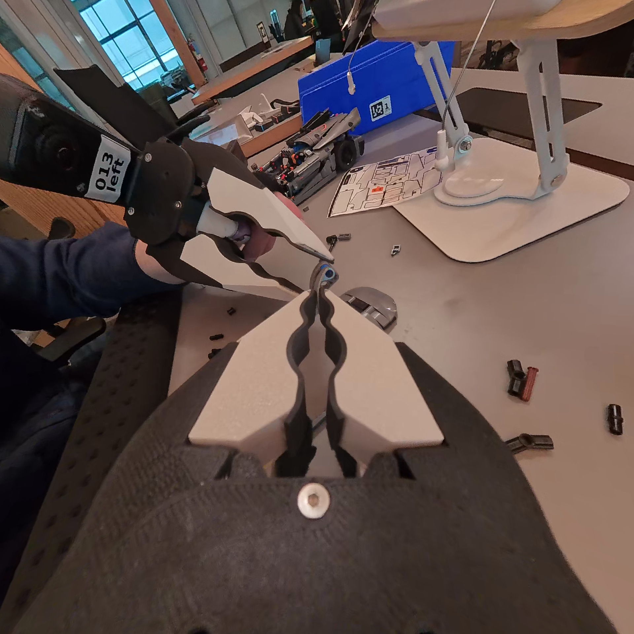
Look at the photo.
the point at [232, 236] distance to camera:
0.228 meters.
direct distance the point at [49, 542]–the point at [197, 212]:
0.272 meters.
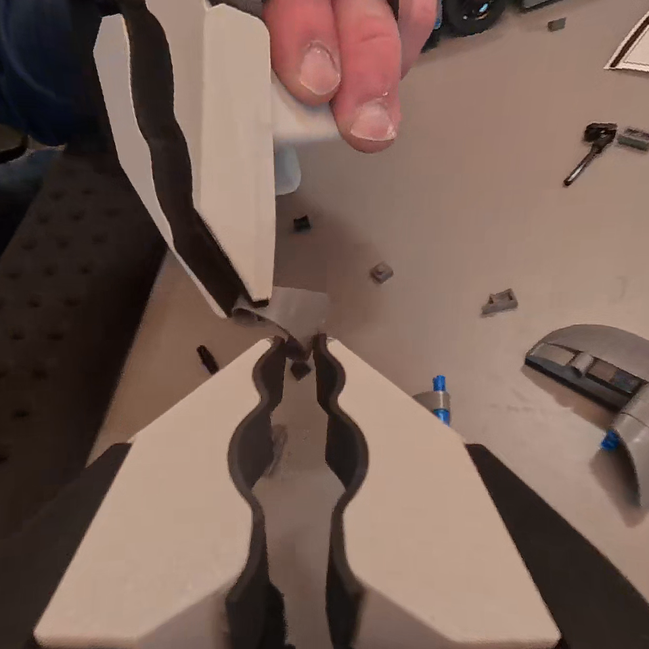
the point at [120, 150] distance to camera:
0.169 meters.
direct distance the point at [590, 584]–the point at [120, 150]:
0.166 meters.
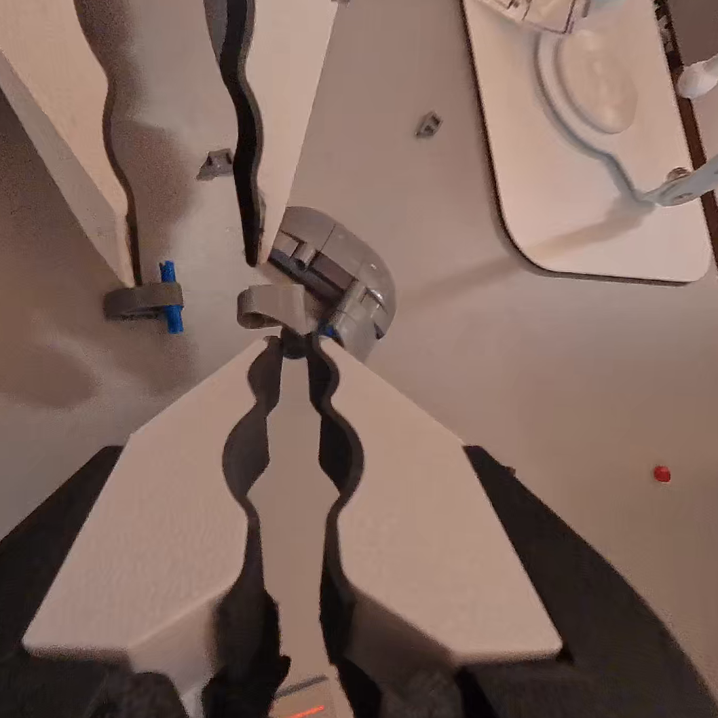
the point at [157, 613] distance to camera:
0.062 meters.
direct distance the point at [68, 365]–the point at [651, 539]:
0.279 meters.
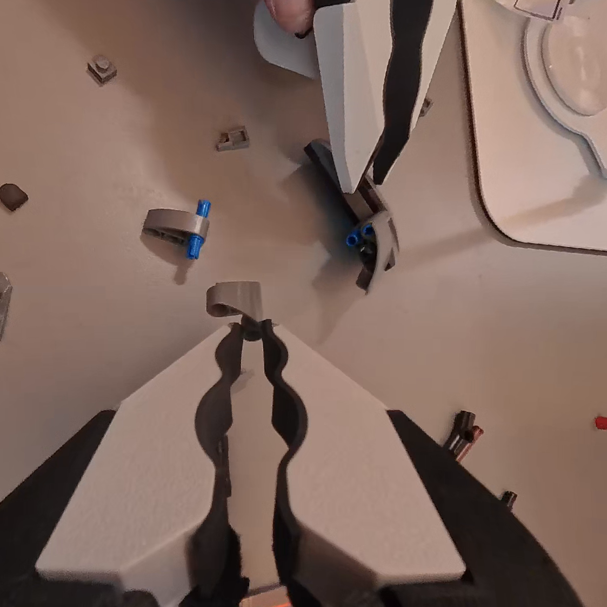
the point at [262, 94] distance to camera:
0.218 meters.
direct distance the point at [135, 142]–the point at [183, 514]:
0.162 meters.
